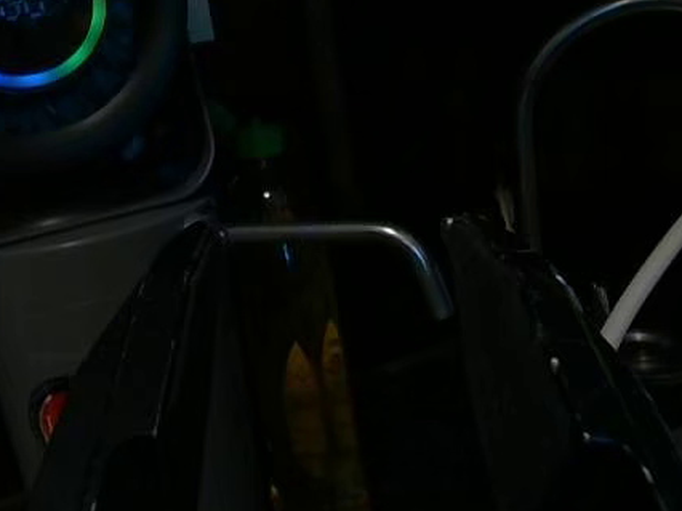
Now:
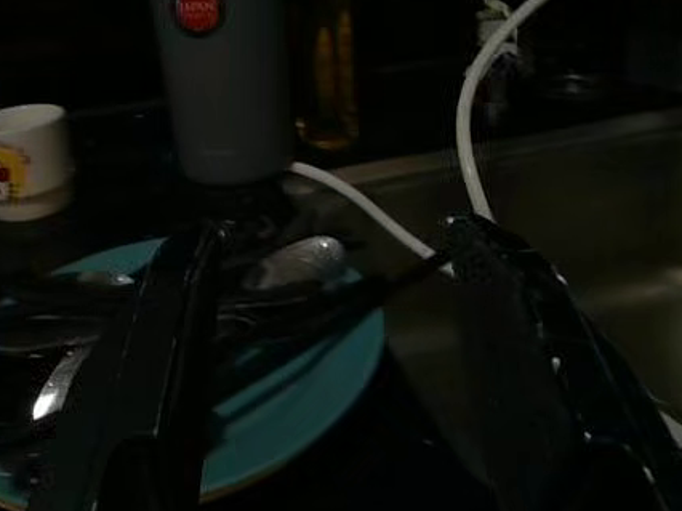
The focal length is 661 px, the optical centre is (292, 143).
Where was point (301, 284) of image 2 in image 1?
out of view
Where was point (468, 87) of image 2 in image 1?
hidden
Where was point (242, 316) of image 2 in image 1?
out of view
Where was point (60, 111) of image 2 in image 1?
out of view
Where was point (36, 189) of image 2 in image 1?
out of view
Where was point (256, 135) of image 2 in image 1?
out of view
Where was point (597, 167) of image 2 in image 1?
out of view
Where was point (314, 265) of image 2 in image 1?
out of view
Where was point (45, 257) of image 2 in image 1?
out of view
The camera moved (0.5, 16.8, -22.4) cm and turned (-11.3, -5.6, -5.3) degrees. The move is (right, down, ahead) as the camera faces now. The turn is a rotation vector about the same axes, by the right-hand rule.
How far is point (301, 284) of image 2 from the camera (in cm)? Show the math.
Match in image 1: out of view, so can't triangulate
Depth ≈ 35.5 cm
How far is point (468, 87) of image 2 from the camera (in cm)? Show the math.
Match in image 1: hidden, so can't triangulate
Depth ≈ 54.6 cm
